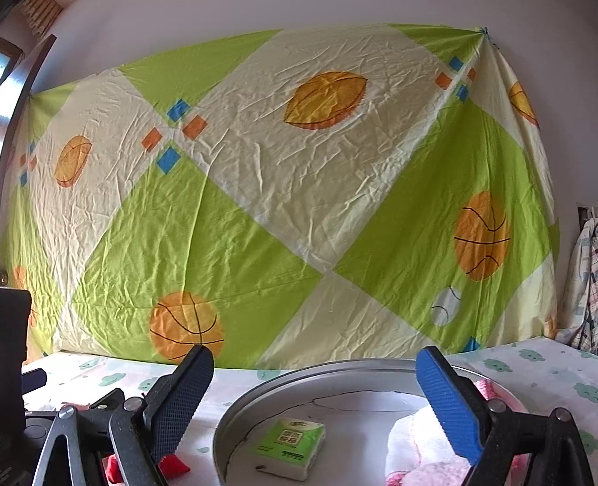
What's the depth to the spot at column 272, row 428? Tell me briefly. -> The spot at column 272, row 428 sits 0.214 m from the camera.
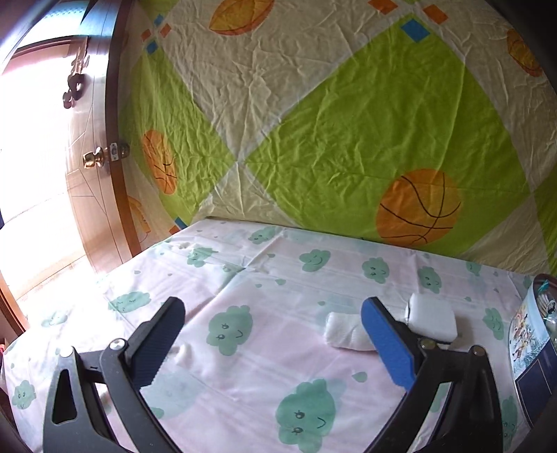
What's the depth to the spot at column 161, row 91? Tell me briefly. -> The spot at column 161, row 91 sits 0.350 m from the camera.
